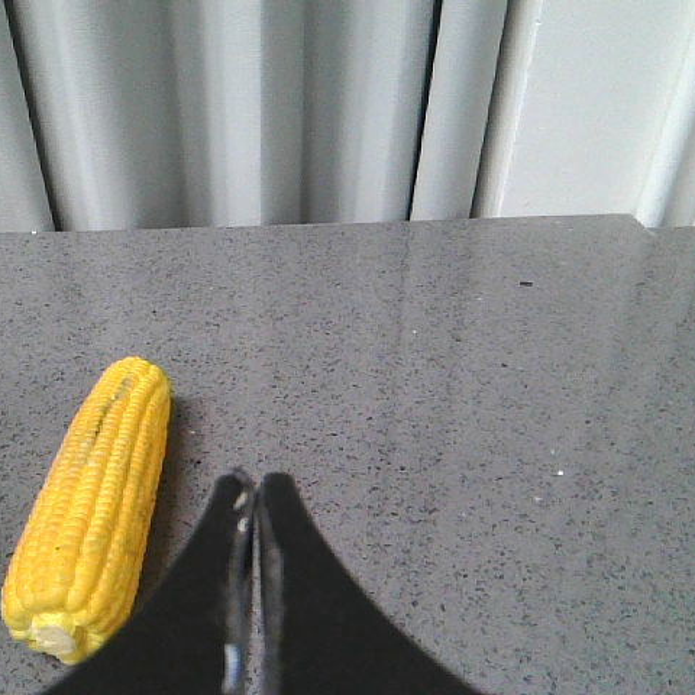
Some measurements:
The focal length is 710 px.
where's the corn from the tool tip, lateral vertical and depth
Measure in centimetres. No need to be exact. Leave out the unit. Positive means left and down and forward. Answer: (6, 10, 12)
